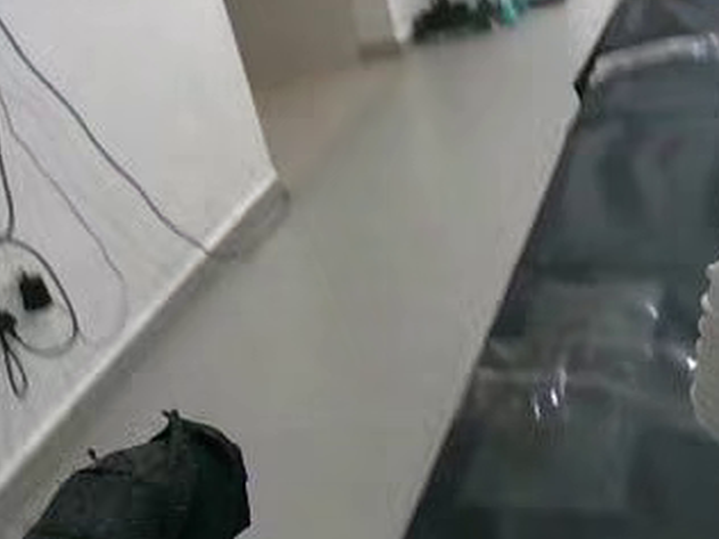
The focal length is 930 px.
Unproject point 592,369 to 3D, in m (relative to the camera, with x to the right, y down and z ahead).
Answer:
(0.084, 0.036, 0.325)

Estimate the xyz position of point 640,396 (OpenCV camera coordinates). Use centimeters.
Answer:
(9.5, 4.3, 30.3)

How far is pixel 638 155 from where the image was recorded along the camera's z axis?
0.490m

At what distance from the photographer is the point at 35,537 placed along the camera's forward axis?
0.077m

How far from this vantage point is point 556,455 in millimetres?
288

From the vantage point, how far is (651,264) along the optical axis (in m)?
0.383

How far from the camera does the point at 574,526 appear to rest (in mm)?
258

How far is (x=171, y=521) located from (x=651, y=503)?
0.207 meters

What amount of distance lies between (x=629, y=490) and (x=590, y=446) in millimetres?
24

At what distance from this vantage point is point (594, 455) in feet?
0.928

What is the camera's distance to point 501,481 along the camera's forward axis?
286mm

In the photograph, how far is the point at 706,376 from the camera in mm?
186

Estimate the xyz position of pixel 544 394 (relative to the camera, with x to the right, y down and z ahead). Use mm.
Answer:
(65, 44, 320)

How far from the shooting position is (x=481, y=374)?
34.4 cm
